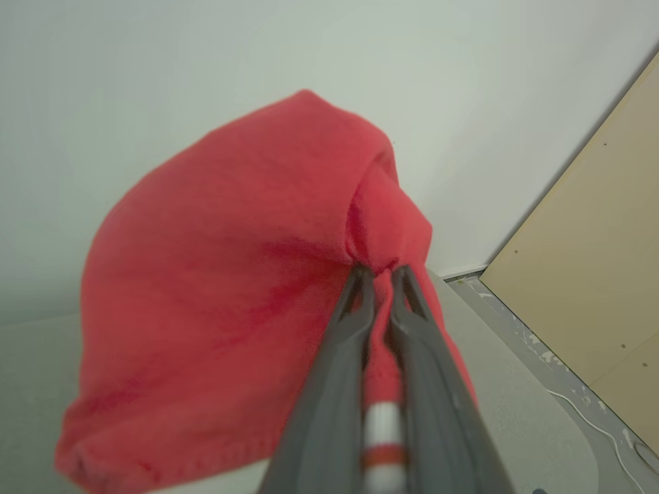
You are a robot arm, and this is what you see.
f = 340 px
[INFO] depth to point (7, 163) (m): 0.379
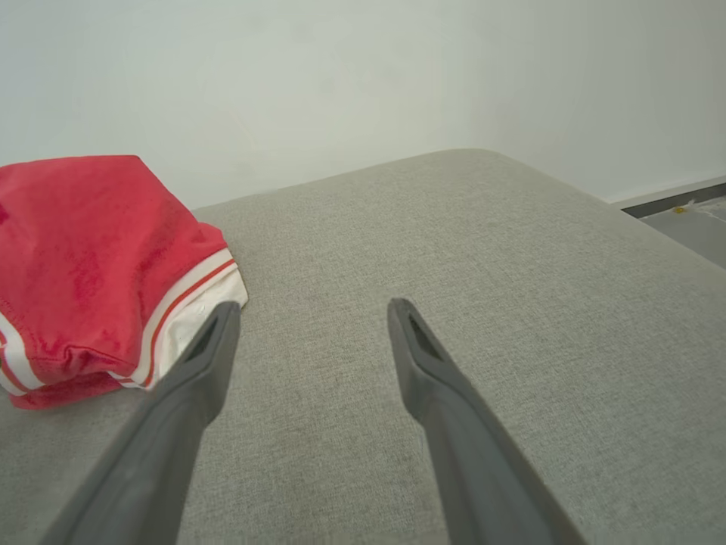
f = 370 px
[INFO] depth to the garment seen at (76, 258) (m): 0.209
